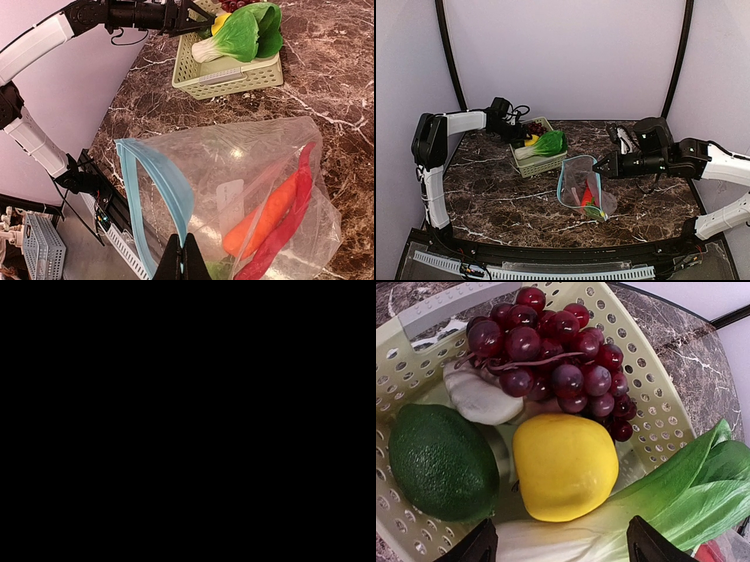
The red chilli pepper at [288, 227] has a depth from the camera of 209 mm.
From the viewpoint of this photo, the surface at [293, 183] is 227 mm away.
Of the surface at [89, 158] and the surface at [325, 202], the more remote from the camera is the surface at [89, 158].
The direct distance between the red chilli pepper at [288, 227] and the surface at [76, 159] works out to 738 mm.
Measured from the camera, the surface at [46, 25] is 250 mm away.
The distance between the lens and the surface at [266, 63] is 269 mm.
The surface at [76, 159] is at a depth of 705 mm.
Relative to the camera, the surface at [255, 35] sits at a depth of 240 mm.
